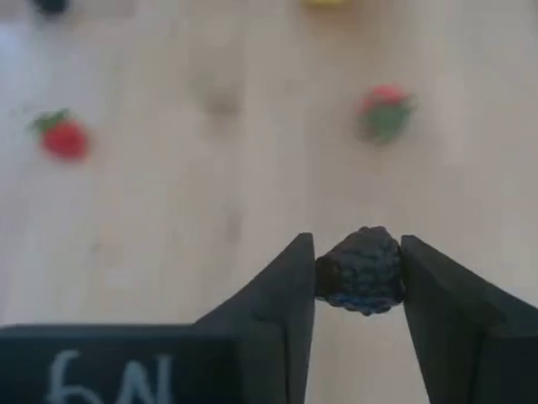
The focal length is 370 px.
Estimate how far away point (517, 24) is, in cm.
29.7
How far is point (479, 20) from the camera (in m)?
0.298
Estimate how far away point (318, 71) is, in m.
0.279
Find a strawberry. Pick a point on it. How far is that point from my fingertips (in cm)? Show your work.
Where the fingertips would meet: pixel (355, 263), depth ≈ 10.9 cm
Strawberry: pixel (65, 141), depth ≈ 24.4 cm
Ahead = object depth − fingertip depth = 24.4 − 10.9 = 13.5 cm
Right of the fingertips ≈ -18.2 cm
Down from the fingertips ≈ -5.8 cm
Distance = √(ahead² + right² + down²) = √(13.5² + (-18.2)² + (-5.8)²) = 23.4 cm
